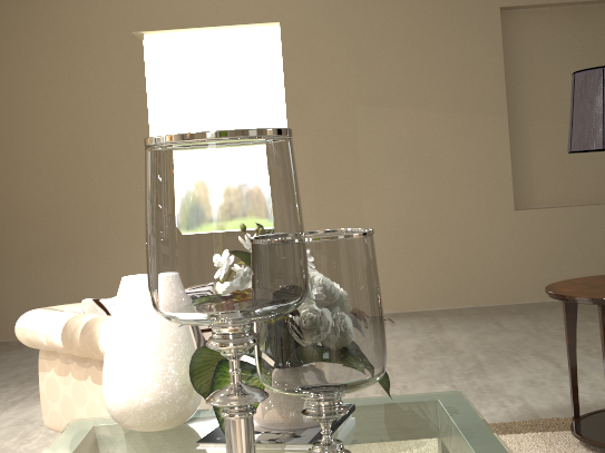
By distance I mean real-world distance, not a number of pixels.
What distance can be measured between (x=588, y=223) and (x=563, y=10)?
1429 mm

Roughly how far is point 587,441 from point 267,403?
1.28 m

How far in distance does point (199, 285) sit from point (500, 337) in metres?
4.03

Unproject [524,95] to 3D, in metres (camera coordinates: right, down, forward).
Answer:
(1.48, -0.88, 6.55)

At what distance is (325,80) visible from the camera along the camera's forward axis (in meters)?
6.38

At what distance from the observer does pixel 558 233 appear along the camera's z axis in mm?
6454

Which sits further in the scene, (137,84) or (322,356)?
(137,84)

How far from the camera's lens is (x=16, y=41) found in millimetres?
6341

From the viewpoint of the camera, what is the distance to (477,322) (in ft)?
19.1

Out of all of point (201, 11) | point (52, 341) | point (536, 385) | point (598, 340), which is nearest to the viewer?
point (52, 341)

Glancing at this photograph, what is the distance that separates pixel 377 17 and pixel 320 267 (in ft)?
16.2

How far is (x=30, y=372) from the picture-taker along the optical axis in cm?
524

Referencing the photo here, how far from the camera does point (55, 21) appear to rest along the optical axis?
20.8 feet

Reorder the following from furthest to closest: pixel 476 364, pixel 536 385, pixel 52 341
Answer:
pixel 476 364, pixel 536 385, pixel 52 341

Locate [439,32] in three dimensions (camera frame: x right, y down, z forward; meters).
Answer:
(0.89, -1.26, 6.38)

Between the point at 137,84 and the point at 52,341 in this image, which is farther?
the point at 137,84

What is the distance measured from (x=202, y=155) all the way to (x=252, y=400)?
39cm

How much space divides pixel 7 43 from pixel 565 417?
4431mm

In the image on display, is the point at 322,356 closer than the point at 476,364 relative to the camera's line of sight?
Yes

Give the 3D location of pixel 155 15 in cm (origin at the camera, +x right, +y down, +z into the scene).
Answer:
(-95, -137, 634)

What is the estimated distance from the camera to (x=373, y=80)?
639cm

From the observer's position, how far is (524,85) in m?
6.55

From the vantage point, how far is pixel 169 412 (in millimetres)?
2437
